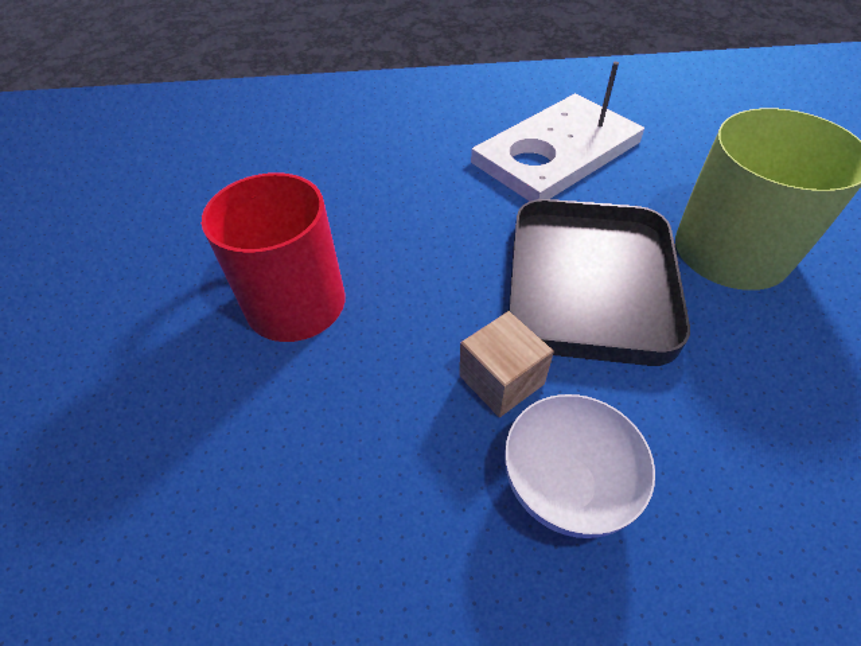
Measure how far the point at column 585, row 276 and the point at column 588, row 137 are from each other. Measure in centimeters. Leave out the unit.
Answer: 19.4
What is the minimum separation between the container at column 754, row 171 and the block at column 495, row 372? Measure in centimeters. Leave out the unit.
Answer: 18.7
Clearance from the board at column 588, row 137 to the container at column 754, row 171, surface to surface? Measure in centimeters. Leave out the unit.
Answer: 10.9
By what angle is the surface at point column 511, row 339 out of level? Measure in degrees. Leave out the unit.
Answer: 0
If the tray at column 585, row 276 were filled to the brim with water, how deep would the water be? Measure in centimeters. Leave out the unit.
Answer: 1.7
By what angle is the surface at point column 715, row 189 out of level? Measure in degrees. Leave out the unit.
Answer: 89
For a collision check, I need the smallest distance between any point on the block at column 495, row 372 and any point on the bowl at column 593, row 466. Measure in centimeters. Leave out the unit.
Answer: 1.9
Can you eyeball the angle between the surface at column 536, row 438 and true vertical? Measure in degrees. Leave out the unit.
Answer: 44
